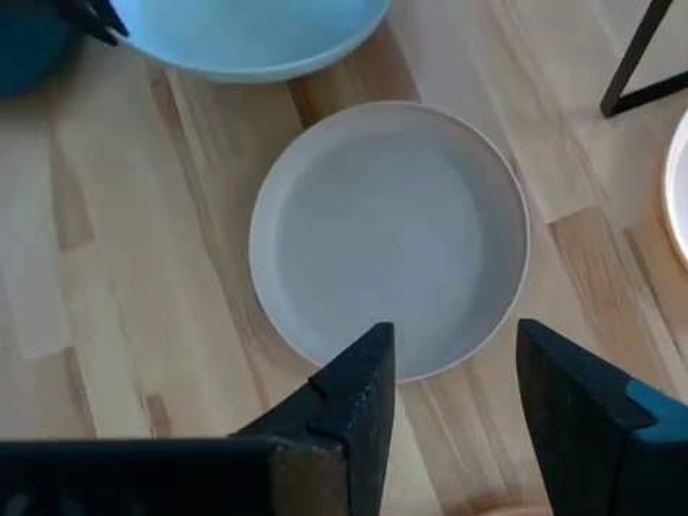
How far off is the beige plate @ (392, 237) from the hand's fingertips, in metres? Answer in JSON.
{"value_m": 0.222}
